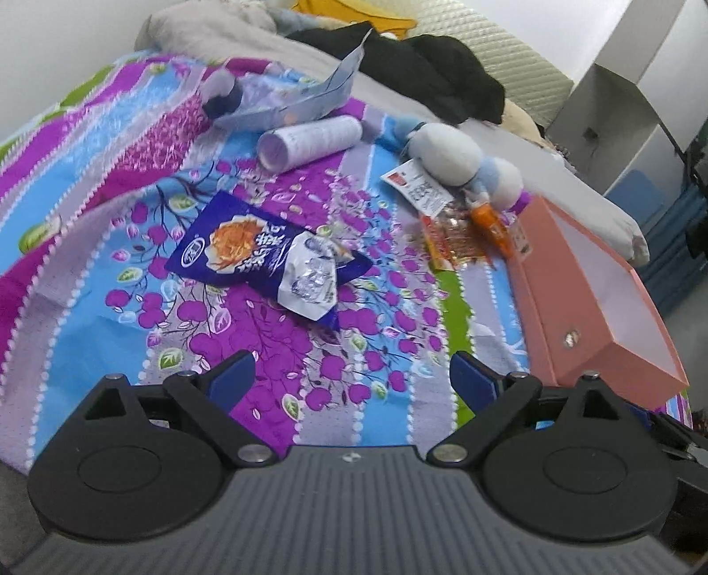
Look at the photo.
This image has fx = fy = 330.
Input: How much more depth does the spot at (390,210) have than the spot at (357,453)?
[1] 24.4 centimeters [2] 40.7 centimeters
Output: [2] 40.7 centimeters
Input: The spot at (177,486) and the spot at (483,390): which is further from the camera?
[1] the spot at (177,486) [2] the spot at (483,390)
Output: [2] the spot at (483,390)
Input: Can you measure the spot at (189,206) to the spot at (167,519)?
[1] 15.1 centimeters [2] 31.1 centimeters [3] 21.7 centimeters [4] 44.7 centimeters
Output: [2] 31.1 centimeters
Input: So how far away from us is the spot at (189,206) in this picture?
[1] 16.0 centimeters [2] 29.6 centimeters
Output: [2] 29.6 centimeters
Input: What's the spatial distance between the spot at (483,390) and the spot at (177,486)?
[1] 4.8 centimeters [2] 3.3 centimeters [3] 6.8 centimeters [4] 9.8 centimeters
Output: [4] 9.8 centimeters
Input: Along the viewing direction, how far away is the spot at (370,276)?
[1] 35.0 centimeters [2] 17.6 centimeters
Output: [1] 35.0 centimeters
